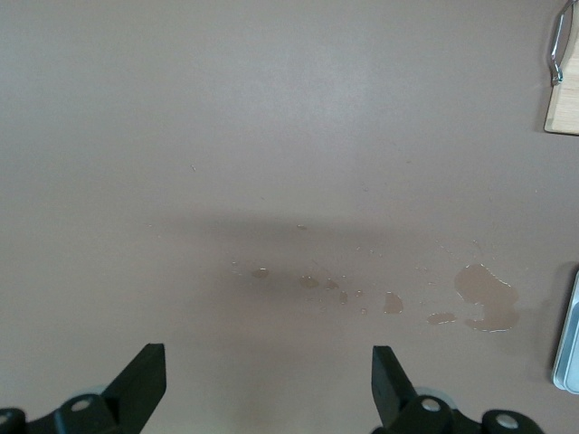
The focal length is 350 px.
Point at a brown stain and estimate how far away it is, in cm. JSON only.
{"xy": [477, 285], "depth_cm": 52.9}
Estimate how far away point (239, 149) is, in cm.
50.0
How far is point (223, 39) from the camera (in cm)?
47.1
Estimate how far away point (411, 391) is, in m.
0.114
